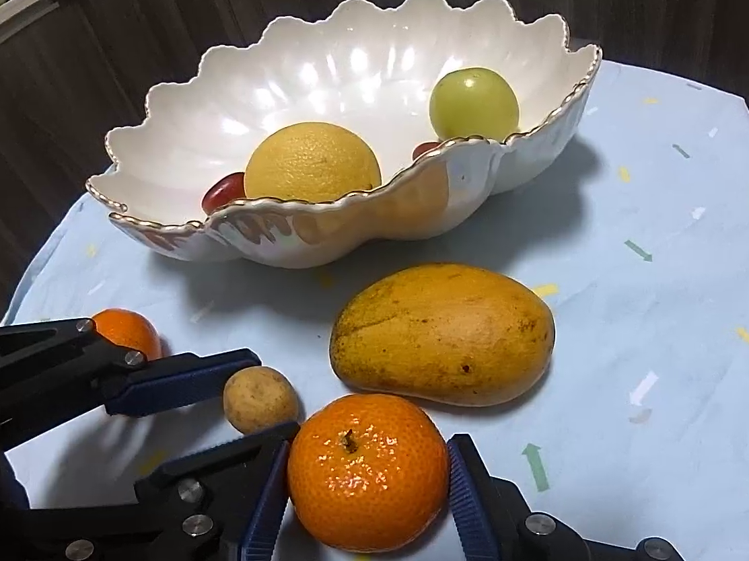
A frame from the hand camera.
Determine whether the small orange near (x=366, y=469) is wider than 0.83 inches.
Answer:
Yep
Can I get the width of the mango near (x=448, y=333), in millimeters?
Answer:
45 millimeters
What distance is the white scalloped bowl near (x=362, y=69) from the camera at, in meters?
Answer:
0.274 meters
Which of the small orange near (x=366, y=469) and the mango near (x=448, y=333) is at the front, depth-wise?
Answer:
The small orange
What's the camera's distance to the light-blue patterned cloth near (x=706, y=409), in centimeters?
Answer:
11.0 centimeters
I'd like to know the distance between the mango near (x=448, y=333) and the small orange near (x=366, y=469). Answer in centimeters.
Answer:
4.6 centimeters
